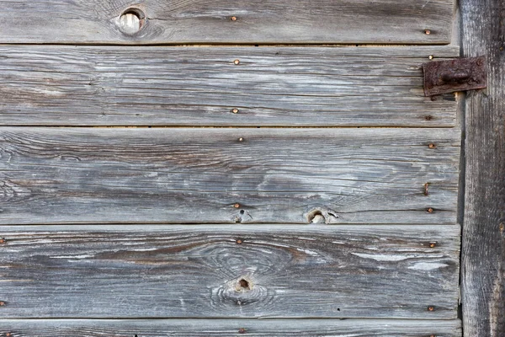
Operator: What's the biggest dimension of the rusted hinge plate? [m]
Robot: I'd guess 0.101 meters.
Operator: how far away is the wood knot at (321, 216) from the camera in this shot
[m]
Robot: Roughly 1.183 meters.
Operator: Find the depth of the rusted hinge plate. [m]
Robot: 1.150 meters, roughly.
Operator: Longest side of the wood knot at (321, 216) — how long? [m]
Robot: I make the wood knot at (321, 216) about 0.052 meters.
